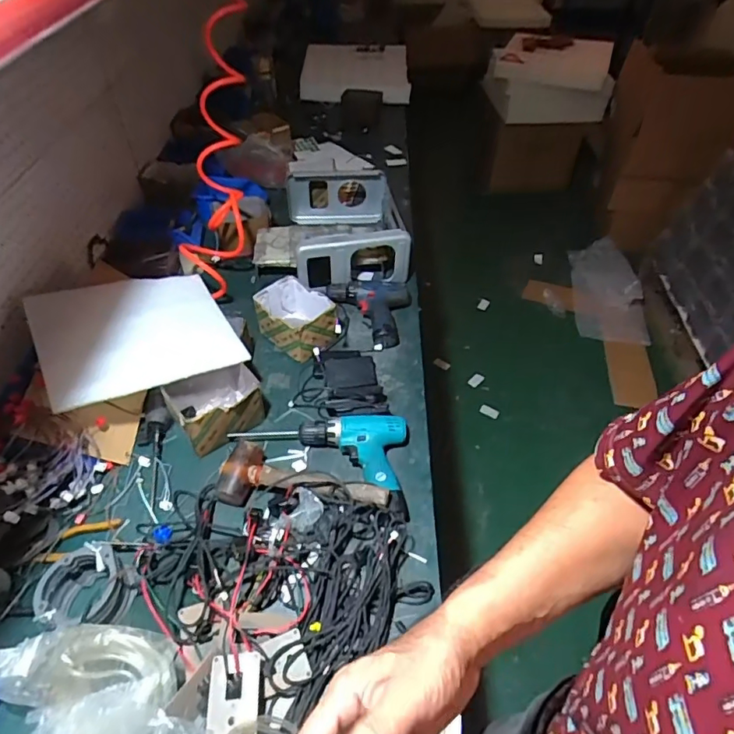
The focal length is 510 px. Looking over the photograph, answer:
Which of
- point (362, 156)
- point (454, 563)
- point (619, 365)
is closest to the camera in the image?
point (454, 563)

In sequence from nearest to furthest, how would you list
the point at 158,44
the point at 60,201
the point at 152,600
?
1. the point at 152,600
2. the point at 60,201
3. the point at 158,44

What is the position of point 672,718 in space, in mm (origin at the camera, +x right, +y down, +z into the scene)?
(142, 163, 236)

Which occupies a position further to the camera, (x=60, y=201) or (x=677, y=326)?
(x=677, y=326)

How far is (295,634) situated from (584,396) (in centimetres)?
162.6

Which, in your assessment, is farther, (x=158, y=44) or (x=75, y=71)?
(x=158, y=44)

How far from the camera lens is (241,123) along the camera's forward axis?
5.037 feet

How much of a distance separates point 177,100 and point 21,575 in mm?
1184

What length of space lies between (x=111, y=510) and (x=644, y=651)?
30.66 inches

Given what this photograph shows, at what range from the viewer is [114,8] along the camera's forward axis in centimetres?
107.4

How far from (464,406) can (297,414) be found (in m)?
1.107

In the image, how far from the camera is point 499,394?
6.519 ft

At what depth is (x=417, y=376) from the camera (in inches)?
40.84

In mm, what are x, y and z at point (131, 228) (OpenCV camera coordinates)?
(-609, -357, 1311)

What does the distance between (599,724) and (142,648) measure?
0.526 m

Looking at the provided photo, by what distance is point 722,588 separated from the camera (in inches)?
9.12

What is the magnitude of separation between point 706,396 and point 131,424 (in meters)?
0.864

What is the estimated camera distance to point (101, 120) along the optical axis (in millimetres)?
1203

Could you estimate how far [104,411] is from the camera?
0.875 meters

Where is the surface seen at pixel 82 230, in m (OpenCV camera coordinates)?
(-0.632, -0.303, 1.126)

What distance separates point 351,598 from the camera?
719 mm

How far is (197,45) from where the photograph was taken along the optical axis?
126.1cm

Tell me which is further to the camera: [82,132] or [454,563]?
[454,563]
